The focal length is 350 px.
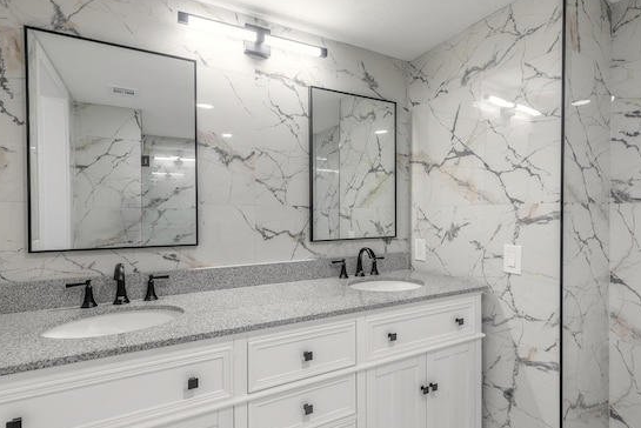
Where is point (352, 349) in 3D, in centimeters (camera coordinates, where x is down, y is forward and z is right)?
(56, 145, 13)

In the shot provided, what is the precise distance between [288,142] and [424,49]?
3.63 feet

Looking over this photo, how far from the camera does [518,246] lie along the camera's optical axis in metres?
1.73

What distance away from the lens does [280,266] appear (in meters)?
1.94

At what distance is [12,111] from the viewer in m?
1.43

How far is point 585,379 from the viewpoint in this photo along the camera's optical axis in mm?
1662

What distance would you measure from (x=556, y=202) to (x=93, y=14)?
7.23 ft

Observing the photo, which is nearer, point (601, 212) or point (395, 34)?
point (601, 212)

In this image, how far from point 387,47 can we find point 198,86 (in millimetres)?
1204

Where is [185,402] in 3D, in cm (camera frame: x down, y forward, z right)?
(61, 114, -43)

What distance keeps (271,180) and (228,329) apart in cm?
94

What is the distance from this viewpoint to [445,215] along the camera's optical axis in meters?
2.13

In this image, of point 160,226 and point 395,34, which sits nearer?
point 160,226

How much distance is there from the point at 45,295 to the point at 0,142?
2.07 feet

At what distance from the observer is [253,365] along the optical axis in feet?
4.11

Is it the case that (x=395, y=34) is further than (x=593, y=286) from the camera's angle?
Yes

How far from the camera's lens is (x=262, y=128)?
75.4 inches

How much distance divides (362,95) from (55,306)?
1.93 m

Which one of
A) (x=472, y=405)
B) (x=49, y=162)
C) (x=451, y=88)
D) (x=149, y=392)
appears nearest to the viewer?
(x=149, y=392)

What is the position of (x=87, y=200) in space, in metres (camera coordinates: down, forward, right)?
(-0.06, 1.55, -1.00)

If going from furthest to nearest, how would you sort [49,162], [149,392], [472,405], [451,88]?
[451,88] > [472,405] > [49,162] > [149,392]

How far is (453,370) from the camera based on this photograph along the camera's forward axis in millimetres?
1721

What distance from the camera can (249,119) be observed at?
188 cm
